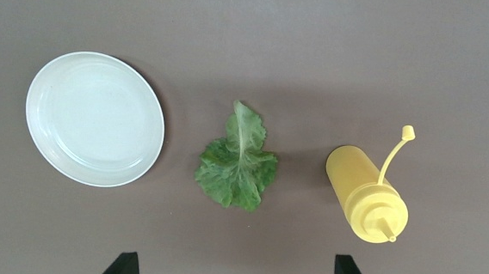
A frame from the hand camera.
- Sweeping your eyes across the image from left to right, which do you reach first, the leaf or the yellow squeeze bottle @ (x=375, y=211)? Answer in JSON.
- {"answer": "the leaf"}
- In this photo, which way should my eyes move to go from the leaf to the yellow squeeze bottle @ (x=375, y=211), left or right? Answer in JSON.
- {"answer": "right"}
